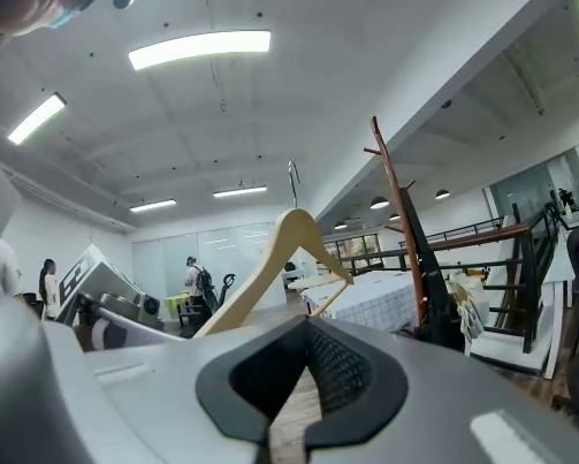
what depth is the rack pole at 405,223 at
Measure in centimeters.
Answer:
63.5 centimeters
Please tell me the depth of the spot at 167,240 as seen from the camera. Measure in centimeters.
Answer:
462.7 centimeters
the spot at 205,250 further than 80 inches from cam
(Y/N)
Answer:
Y
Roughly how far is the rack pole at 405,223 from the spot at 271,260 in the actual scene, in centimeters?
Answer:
68.5 centimeters
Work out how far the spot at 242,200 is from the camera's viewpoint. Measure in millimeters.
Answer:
5145 millimeters
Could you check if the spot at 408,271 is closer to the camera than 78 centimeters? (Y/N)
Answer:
N
